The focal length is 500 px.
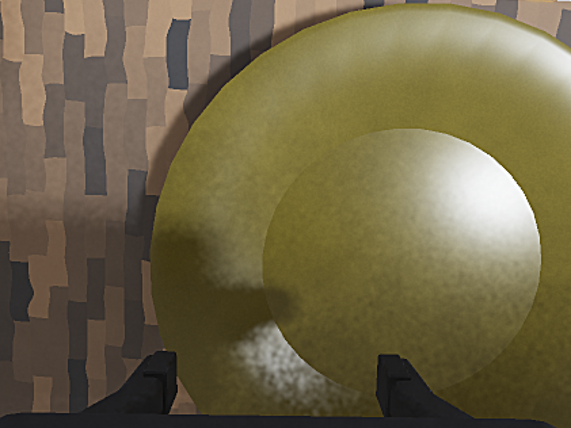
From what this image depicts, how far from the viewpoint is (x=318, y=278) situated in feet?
0.70

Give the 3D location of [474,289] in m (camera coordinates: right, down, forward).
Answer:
(0.080, 0.032, 0.213)

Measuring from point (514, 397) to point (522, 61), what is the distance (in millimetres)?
139

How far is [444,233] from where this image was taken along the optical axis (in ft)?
0.69

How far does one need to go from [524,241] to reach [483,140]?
0.153 feet

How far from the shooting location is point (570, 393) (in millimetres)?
208

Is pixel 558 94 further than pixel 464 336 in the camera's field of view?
No

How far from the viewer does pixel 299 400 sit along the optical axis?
21.7 centimetres

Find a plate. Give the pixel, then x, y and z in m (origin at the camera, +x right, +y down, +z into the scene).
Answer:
(403,224), at (0.049, 0.004, 0.209)

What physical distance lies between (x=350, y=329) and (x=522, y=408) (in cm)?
8.0

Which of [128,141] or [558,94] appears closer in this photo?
[558,94]

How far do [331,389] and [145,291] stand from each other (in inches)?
3.69

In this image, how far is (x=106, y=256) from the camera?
21.9cm

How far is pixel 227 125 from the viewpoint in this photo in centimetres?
19.3

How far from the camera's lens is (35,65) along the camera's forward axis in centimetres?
20.7

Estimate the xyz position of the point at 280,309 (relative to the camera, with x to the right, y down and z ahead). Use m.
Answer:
(-0.002, 0.042, 0.217)

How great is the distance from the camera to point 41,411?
23.2 centimetres
